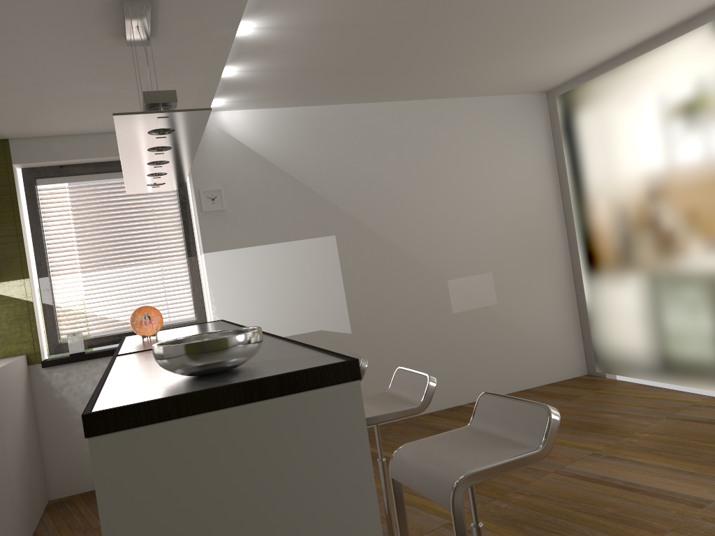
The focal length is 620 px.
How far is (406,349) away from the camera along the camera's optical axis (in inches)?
212

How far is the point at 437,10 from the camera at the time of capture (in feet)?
11.7

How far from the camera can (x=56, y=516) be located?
13.7 feet

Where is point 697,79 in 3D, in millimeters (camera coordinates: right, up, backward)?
(2409, 1335, -4392)

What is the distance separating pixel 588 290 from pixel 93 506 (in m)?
4.49

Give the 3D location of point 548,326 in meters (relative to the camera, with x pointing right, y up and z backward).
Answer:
(1.81, -0.56, -5.86)

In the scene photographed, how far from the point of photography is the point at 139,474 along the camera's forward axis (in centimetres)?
142

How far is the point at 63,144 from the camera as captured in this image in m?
4.67

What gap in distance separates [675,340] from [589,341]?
1.05 metres

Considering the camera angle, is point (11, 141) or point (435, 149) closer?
point (11, 141)

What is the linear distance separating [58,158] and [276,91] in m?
1.72

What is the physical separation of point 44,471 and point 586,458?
149 inches

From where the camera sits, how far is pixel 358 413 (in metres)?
1.59

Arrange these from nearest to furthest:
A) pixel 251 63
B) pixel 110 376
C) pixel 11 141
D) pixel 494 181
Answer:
pixel 110 376, pixel 251 63, pixel 11 141, pixel 494 181

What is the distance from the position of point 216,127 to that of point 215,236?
87cm

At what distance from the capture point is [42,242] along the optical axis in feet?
15.5

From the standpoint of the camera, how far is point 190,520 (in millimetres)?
1447

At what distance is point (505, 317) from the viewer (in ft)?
18.8

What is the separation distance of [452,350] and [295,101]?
2.53 m

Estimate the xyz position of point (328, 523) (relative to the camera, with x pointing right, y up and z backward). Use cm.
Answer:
(-7, -64, -155)

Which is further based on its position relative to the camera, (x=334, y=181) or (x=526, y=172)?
(x=526, y=172)

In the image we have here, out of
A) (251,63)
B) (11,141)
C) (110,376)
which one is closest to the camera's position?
(110,376)
